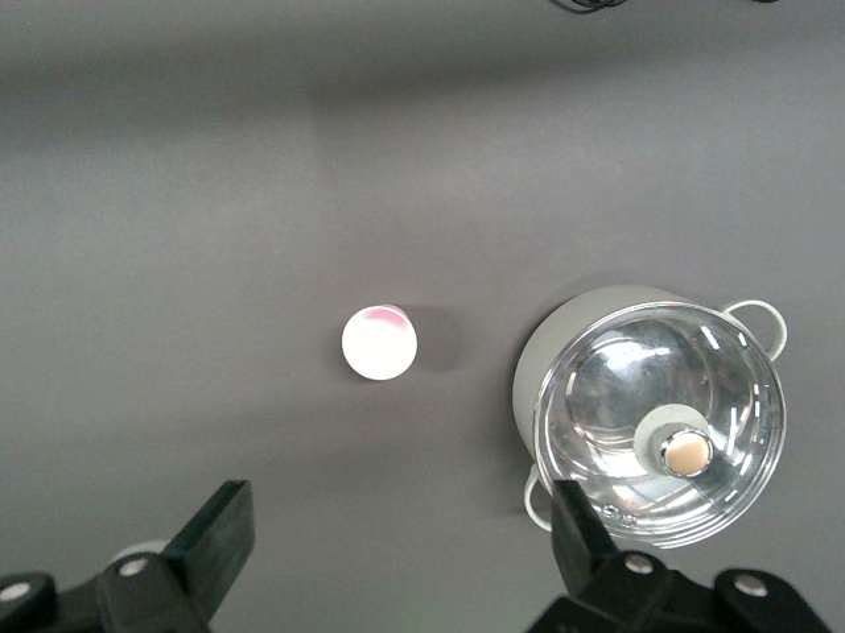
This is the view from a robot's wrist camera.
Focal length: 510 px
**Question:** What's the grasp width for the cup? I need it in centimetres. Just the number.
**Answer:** 7.7

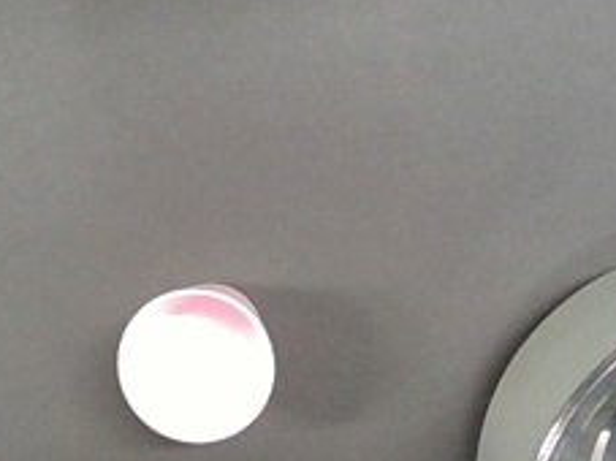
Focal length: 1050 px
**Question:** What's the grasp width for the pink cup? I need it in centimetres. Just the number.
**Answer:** 7.7

